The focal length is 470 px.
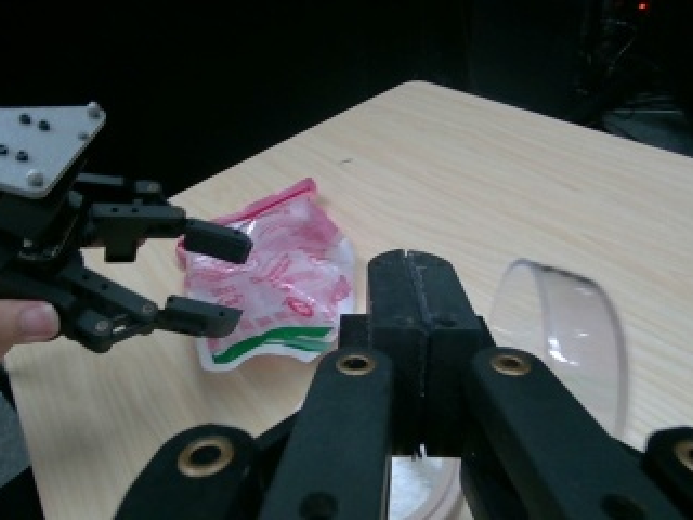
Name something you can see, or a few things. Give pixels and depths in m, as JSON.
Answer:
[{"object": "bag", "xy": [284, 269], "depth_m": 0.379}]

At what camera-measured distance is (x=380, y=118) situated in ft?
2.037

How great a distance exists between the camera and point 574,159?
0.481 metres

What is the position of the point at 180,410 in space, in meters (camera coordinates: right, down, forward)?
(-0.115, 0.105, 0.332)

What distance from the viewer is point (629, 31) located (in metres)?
1.702

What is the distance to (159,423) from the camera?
32.7 cm

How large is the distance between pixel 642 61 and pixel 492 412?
212.0cm

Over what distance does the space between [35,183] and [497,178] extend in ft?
1.317

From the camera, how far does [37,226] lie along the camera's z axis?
0.213m

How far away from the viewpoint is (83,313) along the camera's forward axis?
0.230 m

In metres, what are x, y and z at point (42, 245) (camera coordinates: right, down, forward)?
(-0.144, -0.007, 0.227)

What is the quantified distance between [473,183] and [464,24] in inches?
48.45

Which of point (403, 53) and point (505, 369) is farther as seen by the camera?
point (403, 53)

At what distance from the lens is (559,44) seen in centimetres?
148.8

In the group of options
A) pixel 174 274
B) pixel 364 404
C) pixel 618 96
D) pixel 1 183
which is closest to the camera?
pixel 364 404

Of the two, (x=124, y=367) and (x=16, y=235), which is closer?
(x=16, y=235)

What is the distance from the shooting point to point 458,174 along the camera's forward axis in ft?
1.618

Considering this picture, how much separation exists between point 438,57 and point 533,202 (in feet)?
4.130
